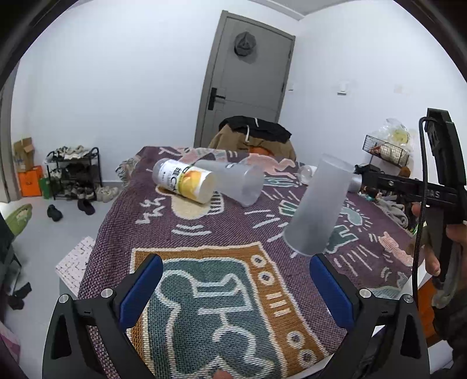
Question: I'm curious how wide the white-wrapped bottle near (195, 183) is. Tell me briefly.
Answer: My estimate is 0.058 metres.

Question: What depth does the camera see the white-wrapped bottle near (195, 183) at? Tell me briefly.
Answer: Roughly 0.308 metres.

Question: Report the depth value at the patterned cloth near (235, 301). Tell me briefly.
Answer: Estimated at 0.172 metres.

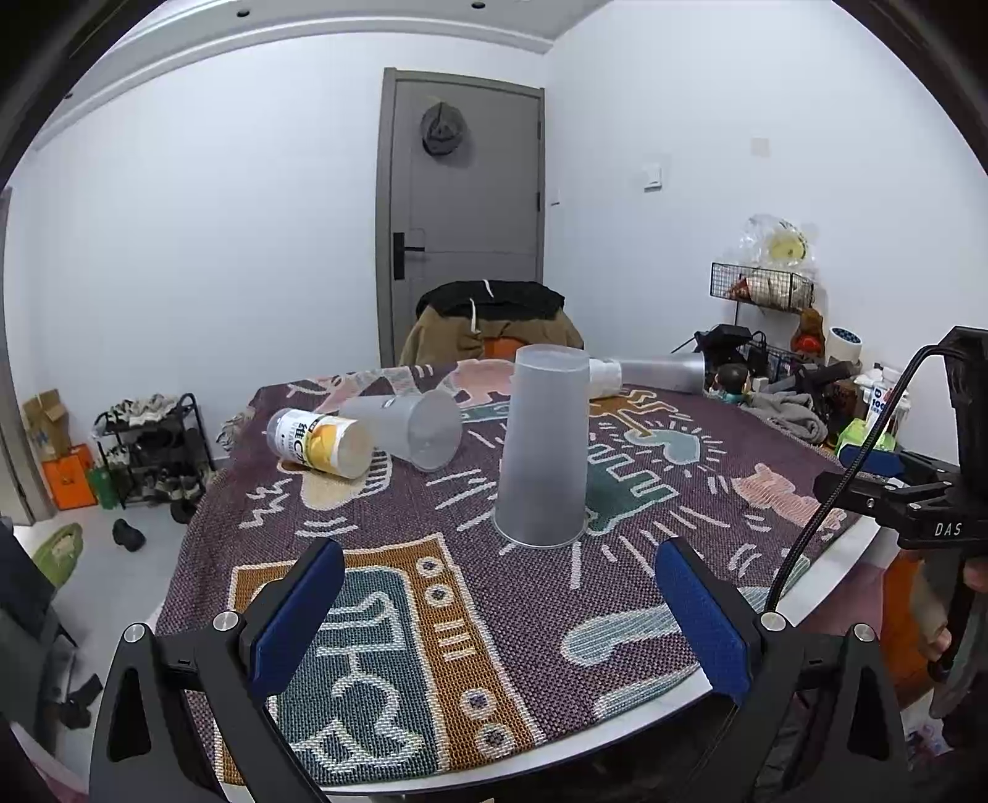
Question: I'm curious how wide the cup near (540, 508) is. Tell me briefly.
Answer: My estimate is 0.062 metres.

Question: What depth does the camera see the cup near (540, 508) at? Tell me briefly.
Answer: Roughly 0.288 metres.

Question: Report the depth value at the cloth near (437, 338). Tell me briefly.
Answer: Estimated at 1.179 metres.

